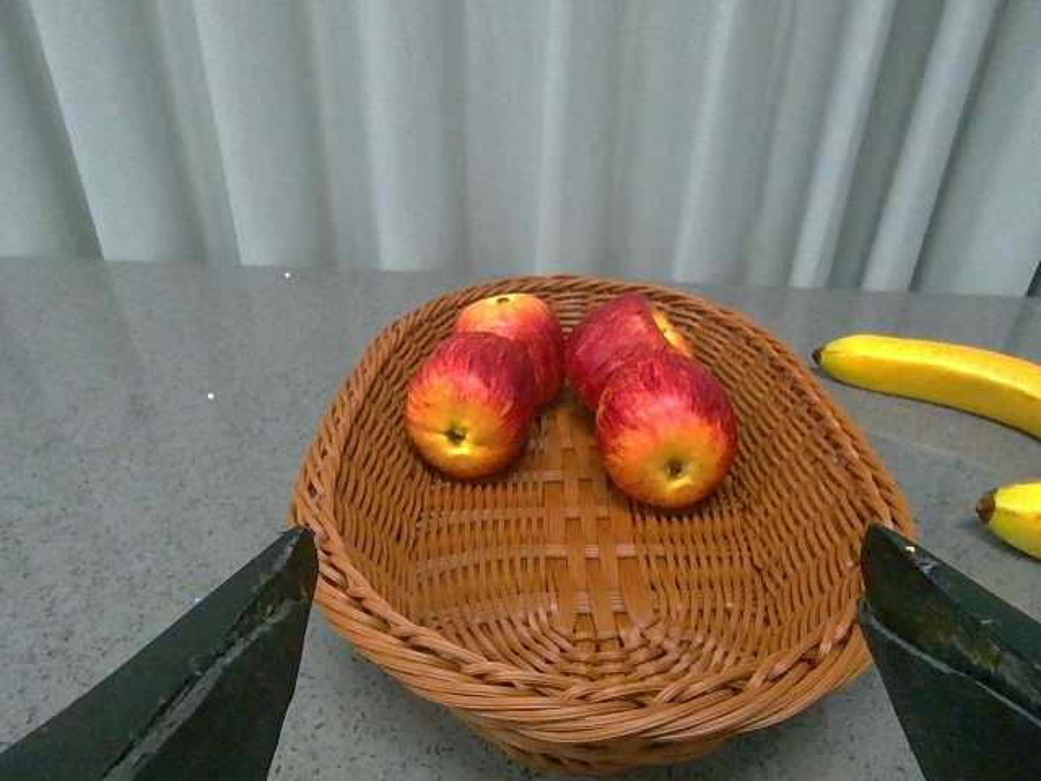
For the red apple @ x=472, y=391, the width is 6.2 cm.
The distance between the lens and the short banana @ x=996, y=386 is 41.1 cm.
The depth of the red apple @ x=472, y=391 is 30.0 cm.
